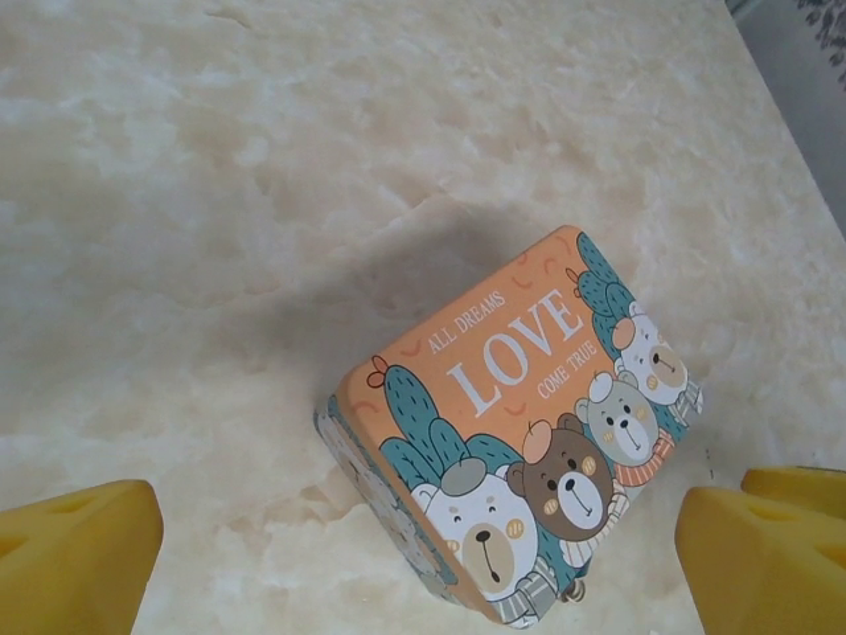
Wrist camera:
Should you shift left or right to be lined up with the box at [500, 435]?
right
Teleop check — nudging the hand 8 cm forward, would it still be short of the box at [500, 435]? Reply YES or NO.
YES.
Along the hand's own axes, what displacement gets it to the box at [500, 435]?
Right 3.7 cm, down 7.6 cm and forward 11.8 cm.
